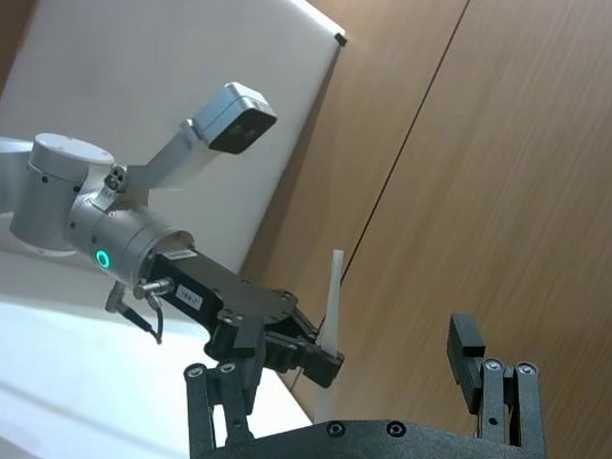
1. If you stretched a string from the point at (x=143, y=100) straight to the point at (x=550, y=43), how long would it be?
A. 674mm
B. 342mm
A
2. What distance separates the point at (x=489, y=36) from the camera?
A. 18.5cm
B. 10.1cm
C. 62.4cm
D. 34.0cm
C
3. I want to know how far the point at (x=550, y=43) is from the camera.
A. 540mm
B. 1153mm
A
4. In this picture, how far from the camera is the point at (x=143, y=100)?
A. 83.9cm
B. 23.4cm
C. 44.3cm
A
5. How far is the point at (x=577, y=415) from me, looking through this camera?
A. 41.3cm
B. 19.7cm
A
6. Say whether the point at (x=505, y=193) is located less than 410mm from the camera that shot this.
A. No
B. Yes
A
